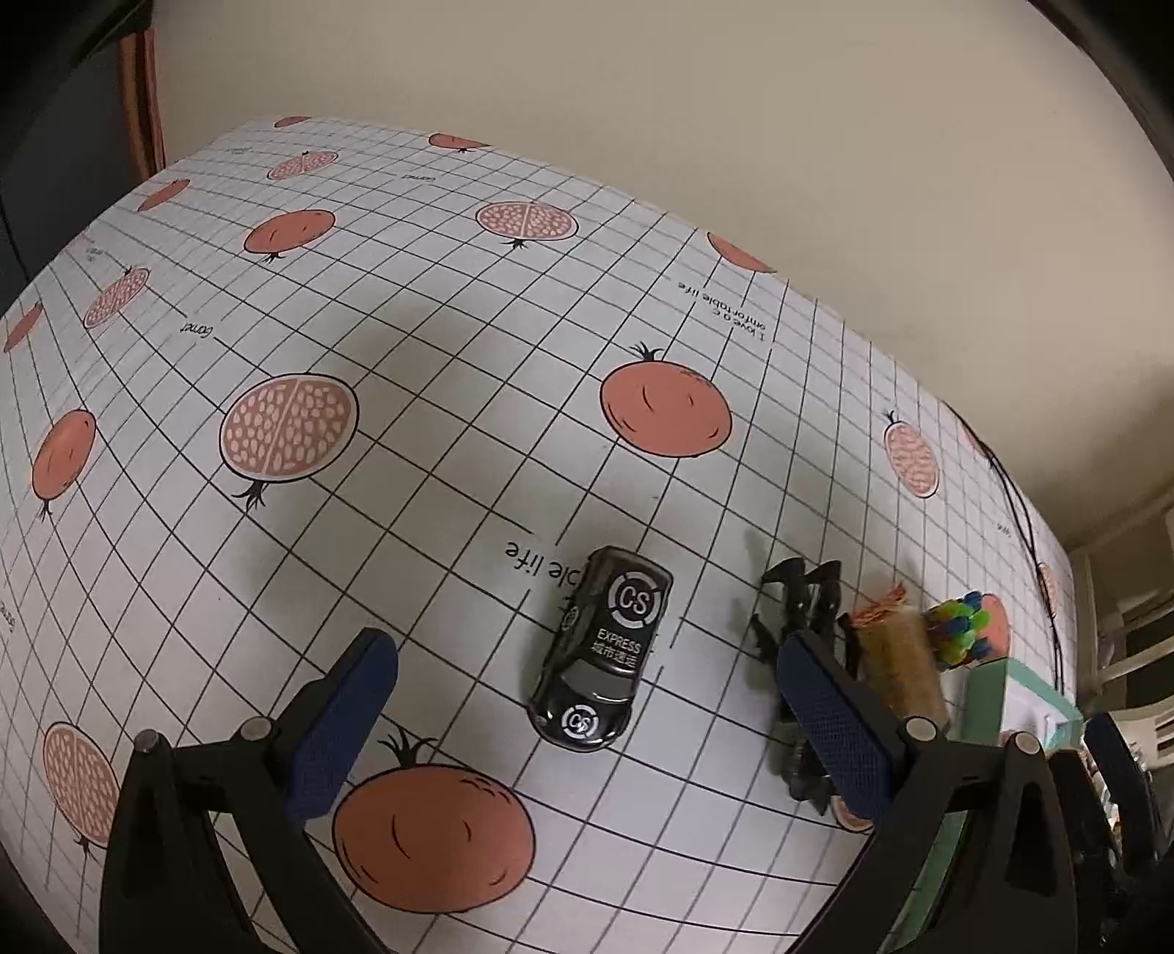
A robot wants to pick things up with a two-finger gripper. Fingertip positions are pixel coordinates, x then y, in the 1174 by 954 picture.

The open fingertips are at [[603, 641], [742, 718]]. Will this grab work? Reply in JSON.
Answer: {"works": false, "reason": "finger_hits_object"}

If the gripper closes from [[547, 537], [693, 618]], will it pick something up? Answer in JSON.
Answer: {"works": true}

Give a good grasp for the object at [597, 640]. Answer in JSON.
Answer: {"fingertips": [[522, 625], [659, 677]]}

